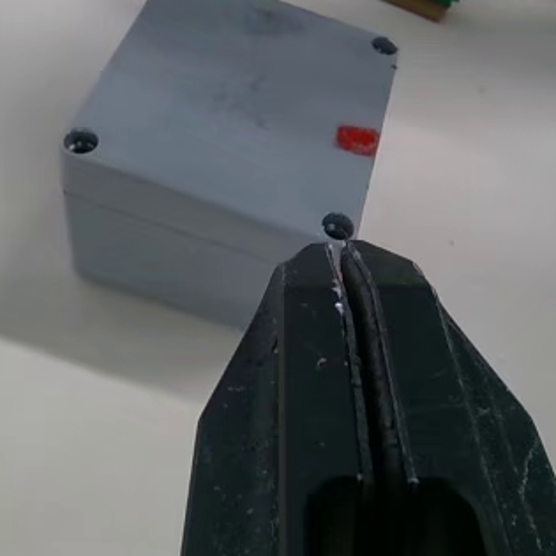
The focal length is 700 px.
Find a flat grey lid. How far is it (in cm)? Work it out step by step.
Location: (235, 94)
Endpoints: (101, 76), (367, 139)
Size in the image = √((367 − 101)² + (139 − 76)²) = 273 px
Actual size ≈ 6.6 cm
Distance = focal length × actual size / size in the image = 700 × 6.6 / 273 = 16.9 cm
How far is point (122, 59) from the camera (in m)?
0.169
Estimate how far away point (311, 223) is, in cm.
15.3
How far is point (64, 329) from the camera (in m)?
0.188
